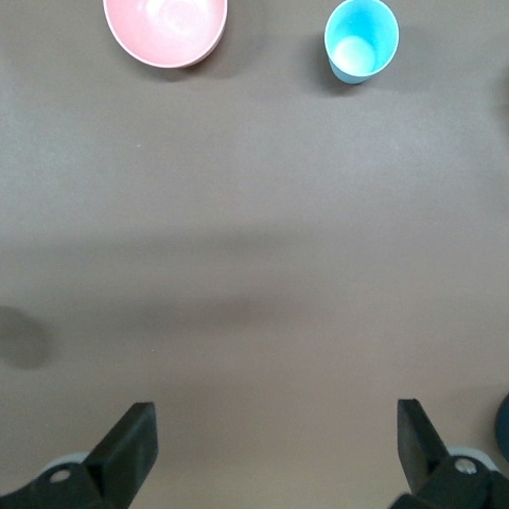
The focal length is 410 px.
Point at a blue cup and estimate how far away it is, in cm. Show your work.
Position in the image: (361, 31)
Edges: (325, 41), (398, 41)
Span in the image = 398 - 325 = 73 px
Physical span ~ 8.2 cm
Distance from the camera = focal length * physical span / span in the image = 410 * 8.2 / 73 = 46.1 cm
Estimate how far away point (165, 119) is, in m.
0.51
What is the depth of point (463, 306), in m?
0.55
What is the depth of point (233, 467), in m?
0.60
